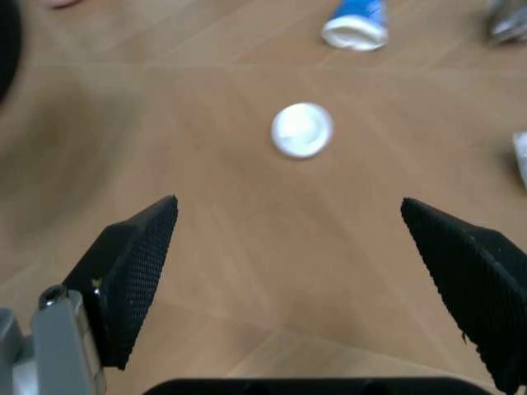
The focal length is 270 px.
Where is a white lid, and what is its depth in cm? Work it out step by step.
Position in the image: (302, 128)
Edge pixels: (302, 103), (302, 158)
Size in pixels = 158 - 103 = 55 px
True size ~ 9.0 cm
Distance = focal length * true size / size in pixels = 270 * 9.0 / 55 = 44.2 cm
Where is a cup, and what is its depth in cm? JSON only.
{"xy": [356, 23], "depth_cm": 52.9}
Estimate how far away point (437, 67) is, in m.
0.50
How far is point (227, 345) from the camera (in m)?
0.35
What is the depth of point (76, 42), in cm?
76.3
